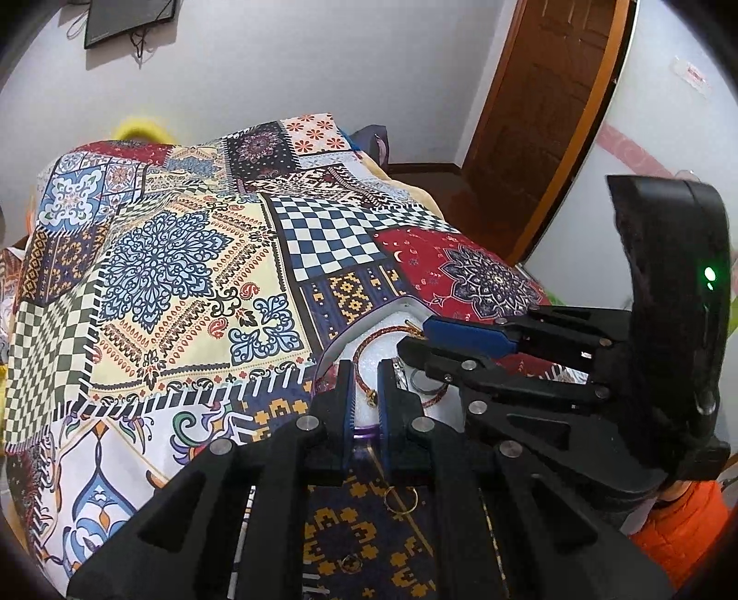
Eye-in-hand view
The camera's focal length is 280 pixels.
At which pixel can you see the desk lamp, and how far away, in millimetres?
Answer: No desk lamp in view, so I can't say.
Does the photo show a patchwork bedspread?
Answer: yes
